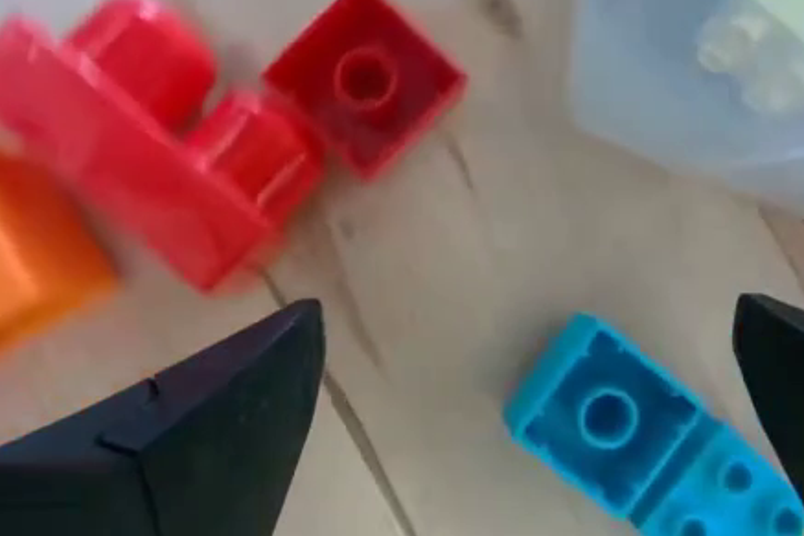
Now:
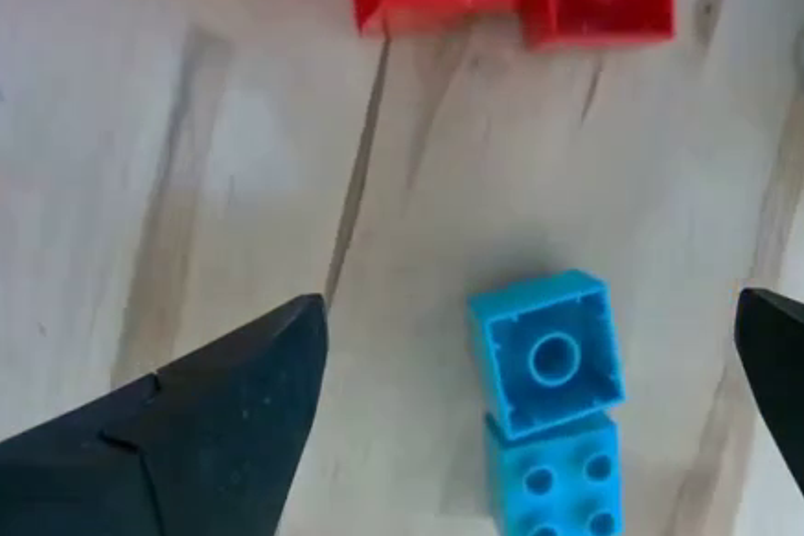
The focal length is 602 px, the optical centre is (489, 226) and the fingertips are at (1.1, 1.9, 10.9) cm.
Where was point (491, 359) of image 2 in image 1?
[546, 459]
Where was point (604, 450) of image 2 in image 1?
[731, 455]
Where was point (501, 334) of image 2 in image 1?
[541, 433]
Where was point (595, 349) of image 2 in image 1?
[646, 377]
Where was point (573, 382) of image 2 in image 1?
[646, 421]
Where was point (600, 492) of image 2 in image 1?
[760, 493]
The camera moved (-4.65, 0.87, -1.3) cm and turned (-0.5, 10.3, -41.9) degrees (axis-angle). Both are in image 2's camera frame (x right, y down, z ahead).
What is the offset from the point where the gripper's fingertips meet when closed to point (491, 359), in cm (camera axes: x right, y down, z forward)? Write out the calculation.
Match in image 1: (546, 459)
Lens distortion: small
With the camera's turn undone = (546, 459) rotated by (0.5, -10.3, 41.9) degrees = (275, 398)
Disparity in x = 275 - 491 = -216 px
Pixels from centre = 275 - 489 = -214 px
Depth = (focal length * move right - pixels from centre * move ahead) / disparity = (602 * (-4.65) - (-214) * (-1.3)) / (-216) = (-2799.3 - 278.2) / (-216) = -3077.5 / (-216) = 14.2 cm
Right of the camera = (x - centre x) * depth / focal length = (491 - 489) * 14.2 / 602 = 0.0 cm
Down from the camera = (y - centre y) * depth / focal length = (359 - 226) * 14.2 / 602 = 3.1 cm
Offset = (right, down, depth) - fingertips = (0.0, 3.1, 14.2) - (1.1, 1.9, 10.9) = (-1.1, 1.2, 3.3) cm
Between the fingers? no
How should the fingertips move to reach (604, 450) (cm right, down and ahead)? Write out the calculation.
Match in image 1: (731, 455)
Lens distortion: small
With the camera's turn undone = (731, 455) rotated by (0.5, -10.3, 41.9) degrees = (419, 506)
Disparity in x = 419 - 604 = -185 px
Pixels from centre = 419 - 489 = -70 px
Depth = (focal length * move right - pixels from centre * move ahead) / disparity = (602 * (-4.65) - (-70) * (-1.3)) / (-185) = (-2799.3 - 91) / (-185) = -2890.3 / (-185) = 15.6 cm
Right of the camera = (x - centre x) * depth / focal length = (604 - 489) * 15.6 / 602 = 3.0 cm
Down from the camera = (y - centre y) * depth / focal length = (450 - 226) * 15.6 / 602 = 5.8 cm
Offset = (right, down, depth) - fingertips = (3.0, 5.8, 15.6) - (1.1, 1.9, 10.9) = (1.9, 3.9, 4.7) cm
Between the fingers? no
